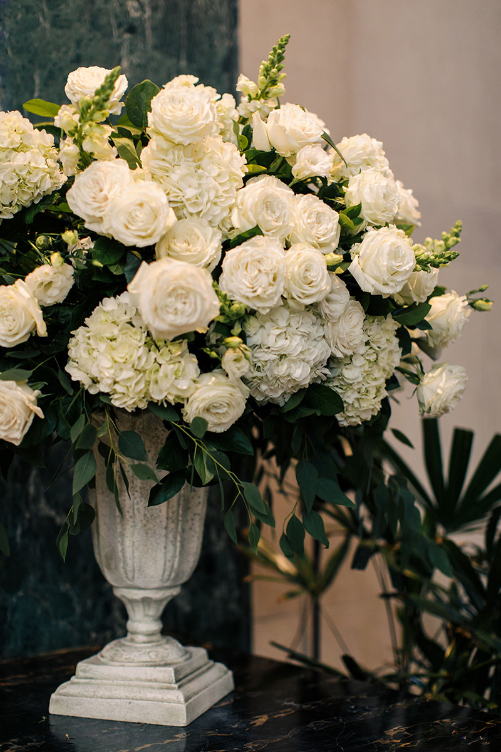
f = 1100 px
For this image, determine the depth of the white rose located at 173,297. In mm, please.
986 mm
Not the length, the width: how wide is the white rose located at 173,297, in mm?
82 mm
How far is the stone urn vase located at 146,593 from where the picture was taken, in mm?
1209 mm
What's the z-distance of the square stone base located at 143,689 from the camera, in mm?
1179 mm
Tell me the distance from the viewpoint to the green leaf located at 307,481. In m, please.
1.149 m
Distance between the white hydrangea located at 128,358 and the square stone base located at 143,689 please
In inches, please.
14.9 in
